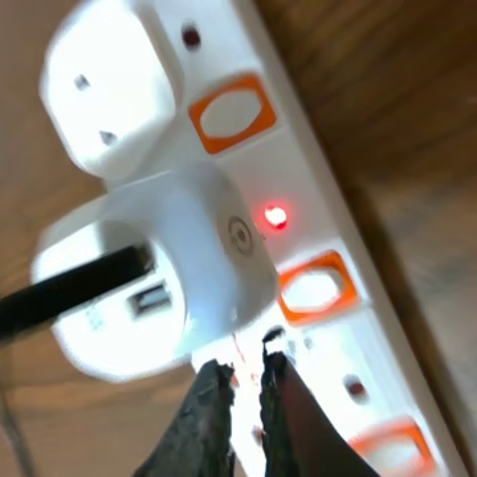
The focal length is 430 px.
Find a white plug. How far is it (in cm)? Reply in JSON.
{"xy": [176, 212], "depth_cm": 9.7}
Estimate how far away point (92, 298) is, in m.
0.087
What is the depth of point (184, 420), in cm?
6.8
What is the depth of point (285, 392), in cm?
7.5
